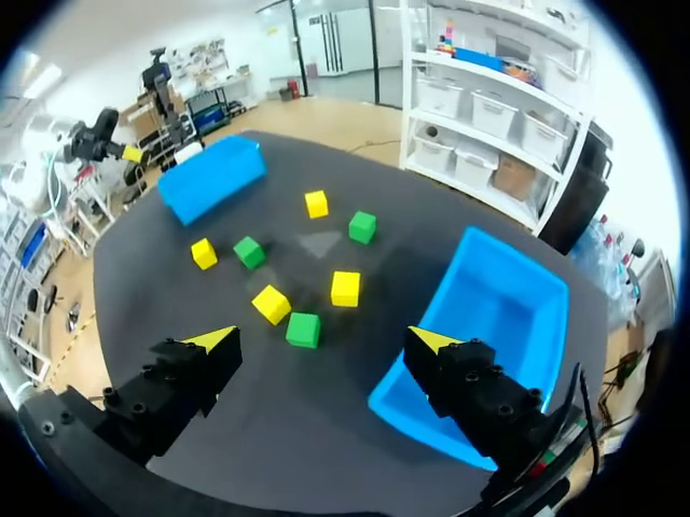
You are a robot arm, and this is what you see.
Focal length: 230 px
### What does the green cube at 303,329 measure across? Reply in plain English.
In reality, the green cube at 303,329 is 0.034 meters wide.

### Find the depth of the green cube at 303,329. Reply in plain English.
From the lens, the green cube at 303,329 is about 0.225 meters away.

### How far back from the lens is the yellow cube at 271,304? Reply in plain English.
The yellow cube at 271,304 sits 0.248 meters from the camera.

